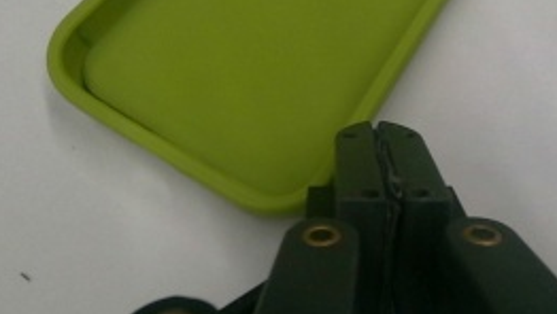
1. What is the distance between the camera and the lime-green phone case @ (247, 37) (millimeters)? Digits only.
130
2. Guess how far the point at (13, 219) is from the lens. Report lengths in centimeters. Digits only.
12.0
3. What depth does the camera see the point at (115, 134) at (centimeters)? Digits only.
12.6
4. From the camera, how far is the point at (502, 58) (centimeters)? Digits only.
12.9
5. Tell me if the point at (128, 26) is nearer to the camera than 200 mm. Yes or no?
yes
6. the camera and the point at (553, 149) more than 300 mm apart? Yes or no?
no
